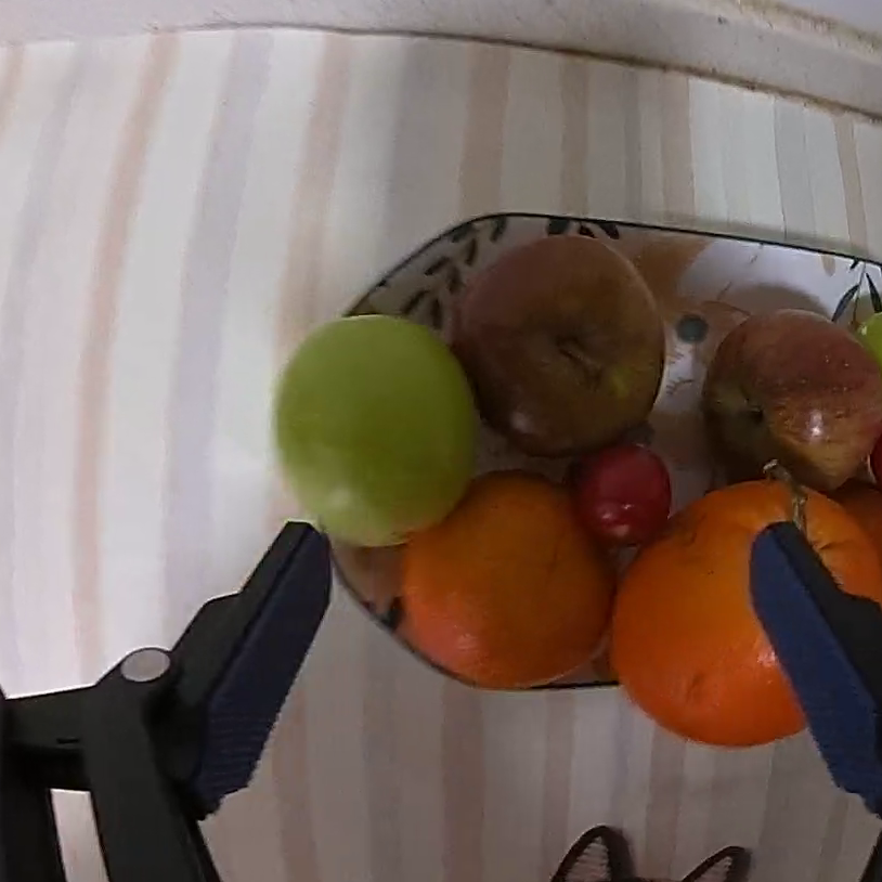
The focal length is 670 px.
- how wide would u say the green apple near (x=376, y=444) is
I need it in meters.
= 0.053
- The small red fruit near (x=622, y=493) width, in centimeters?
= 2.8
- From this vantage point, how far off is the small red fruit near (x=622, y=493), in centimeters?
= 17.9
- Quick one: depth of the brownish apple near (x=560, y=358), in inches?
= 7.1
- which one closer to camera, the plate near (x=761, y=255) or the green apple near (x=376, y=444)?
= green apple
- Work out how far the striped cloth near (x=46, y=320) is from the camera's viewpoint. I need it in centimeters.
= 20.6
